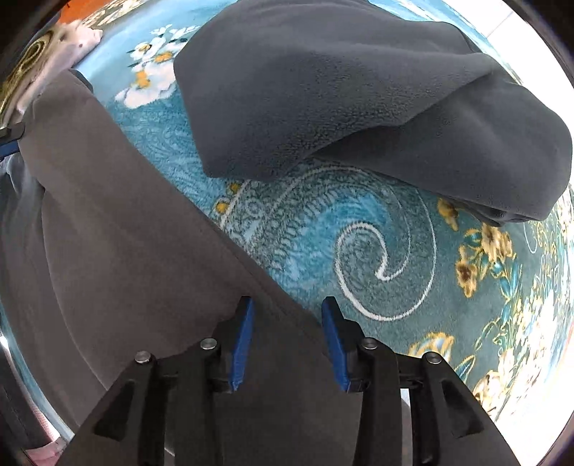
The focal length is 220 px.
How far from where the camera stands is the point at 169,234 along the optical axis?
0.127m

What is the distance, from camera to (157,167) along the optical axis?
5.44 inches

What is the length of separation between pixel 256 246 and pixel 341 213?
6.0cm

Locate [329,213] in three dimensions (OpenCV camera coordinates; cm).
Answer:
(3.0, -2.1, 14.2)

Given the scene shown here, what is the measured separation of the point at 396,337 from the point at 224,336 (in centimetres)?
12.4

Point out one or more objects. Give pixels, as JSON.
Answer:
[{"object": "dark grey fleece garment", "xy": [340, 93]}]

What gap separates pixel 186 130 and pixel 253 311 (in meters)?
0.143

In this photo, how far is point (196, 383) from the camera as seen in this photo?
0.178ft

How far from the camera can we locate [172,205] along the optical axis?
5.16 inches

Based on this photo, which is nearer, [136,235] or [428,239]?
[136,235]

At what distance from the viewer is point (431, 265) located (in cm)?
14.4

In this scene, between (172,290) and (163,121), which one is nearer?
(172,290)

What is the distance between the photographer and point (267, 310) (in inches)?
5.10

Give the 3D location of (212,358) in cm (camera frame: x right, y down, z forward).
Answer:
(-2.6, 4.1, 6.9)

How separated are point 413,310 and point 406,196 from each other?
88 millimetres

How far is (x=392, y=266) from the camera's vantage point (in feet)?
0.464

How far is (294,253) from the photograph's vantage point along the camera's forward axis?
0.452ft
